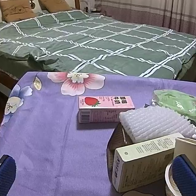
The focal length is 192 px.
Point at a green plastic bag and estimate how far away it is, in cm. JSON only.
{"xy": [180, 104], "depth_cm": 43.6}
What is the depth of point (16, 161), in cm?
32.1
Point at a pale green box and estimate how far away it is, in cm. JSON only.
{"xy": [144, 168], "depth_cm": 26.1}
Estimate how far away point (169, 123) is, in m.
0.307
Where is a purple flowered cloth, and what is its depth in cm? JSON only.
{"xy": [43, 149], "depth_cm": 34.9}
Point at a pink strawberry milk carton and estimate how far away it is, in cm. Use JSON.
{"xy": [105, 109], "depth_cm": 40.2}
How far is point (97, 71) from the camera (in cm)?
103.0
